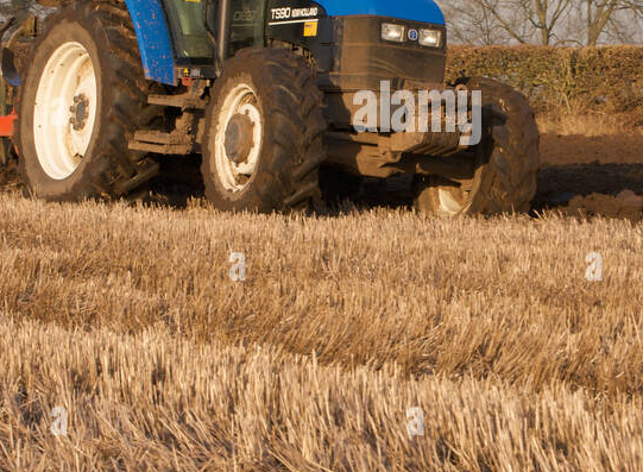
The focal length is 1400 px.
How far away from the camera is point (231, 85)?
816 centimetres

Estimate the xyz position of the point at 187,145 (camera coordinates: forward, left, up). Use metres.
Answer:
(8.80, 0.84, 0.57)

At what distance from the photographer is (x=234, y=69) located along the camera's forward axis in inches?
319

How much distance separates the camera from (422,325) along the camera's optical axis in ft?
15.1

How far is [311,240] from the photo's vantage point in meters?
6.76

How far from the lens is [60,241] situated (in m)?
6.72

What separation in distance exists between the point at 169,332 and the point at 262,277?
3.92 ft

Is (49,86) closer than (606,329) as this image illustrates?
No

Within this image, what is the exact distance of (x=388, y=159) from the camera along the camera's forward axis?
8.21m

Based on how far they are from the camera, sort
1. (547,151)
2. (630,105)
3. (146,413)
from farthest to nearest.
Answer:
(630,105)
(547,151)
(146,413)

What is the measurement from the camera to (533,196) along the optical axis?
354 inches

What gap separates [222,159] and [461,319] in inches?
156

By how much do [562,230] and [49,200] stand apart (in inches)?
136

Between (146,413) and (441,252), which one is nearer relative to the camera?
(146,413)

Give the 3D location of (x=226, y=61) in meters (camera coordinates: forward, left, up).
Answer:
(8.48, 0.57, 1.06)

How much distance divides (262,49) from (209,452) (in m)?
5.31

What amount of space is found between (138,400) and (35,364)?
560 mm

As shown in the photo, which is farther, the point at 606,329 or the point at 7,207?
the point at 7,207

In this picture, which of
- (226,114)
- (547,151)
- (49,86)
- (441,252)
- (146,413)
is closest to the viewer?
(146,413)

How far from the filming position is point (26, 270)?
577cm

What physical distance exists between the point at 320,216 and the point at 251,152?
0.55m

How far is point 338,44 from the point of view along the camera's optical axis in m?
8.40

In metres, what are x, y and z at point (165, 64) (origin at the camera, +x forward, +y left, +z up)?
(8.67, 0.96, 1.06)
